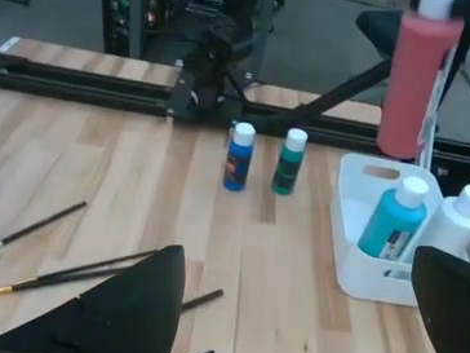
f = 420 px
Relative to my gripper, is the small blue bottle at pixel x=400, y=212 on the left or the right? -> Right.
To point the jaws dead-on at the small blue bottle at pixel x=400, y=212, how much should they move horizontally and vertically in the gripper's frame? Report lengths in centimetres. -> It's 12.1 centimetres right and 10.8 centimetres down in the gripper's frame.
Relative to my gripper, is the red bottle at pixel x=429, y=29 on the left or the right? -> Right.
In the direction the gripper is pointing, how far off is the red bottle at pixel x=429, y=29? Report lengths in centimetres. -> Looks like 25.2 centimetres.
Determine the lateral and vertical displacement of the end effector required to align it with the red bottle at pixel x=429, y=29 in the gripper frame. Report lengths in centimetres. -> The sideways and vertical offset from the gripper's axis to the red bottle at pixel x=429, y=29 is 11.3 centimetres right and 6.5 centimetres up.
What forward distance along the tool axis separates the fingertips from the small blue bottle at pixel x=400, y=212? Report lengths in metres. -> That'd be 0.295 metres.
